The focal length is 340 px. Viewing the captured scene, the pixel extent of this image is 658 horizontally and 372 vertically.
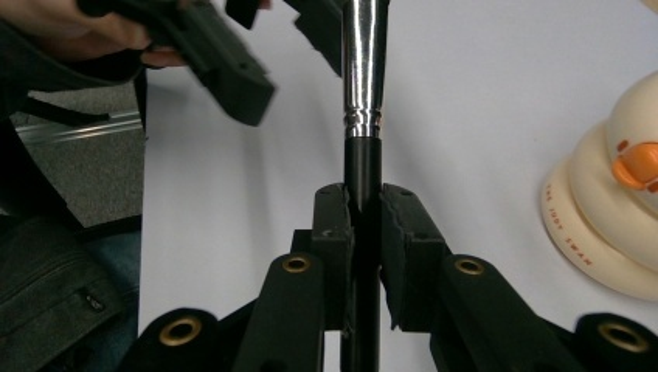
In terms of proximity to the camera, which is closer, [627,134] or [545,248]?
[627,134]

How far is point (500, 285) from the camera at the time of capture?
62 millimetres

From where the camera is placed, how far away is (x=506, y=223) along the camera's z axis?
0.226m

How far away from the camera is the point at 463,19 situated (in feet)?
1.126

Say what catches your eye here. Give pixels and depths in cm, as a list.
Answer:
- brush (362,70): 9.3 cm
- ringed cream holder (613,216): 16.3 cm

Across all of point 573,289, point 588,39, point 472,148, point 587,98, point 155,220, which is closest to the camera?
point 573,289

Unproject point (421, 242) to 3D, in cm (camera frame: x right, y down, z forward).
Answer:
(2.0, 1.2, 7.1)

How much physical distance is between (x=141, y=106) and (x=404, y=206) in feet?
0.944

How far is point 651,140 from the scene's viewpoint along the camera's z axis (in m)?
0.143

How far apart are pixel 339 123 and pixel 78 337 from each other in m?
0.252

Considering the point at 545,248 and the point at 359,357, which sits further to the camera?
the point at 545,248

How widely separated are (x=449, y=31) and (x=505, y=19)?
64 millimetres

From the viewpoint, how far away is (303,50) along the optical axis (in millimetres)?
321

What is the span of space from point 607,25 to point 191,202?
0.426 m

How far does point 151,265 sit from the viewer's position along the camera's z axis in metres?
0.217

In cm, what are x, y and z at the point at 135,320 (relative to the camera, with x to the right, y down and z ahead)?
(-17.1, 12.0, 29.8)

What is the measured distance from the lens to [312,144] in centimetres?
26.4

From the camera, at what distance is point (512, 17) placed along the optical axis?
1.126ft
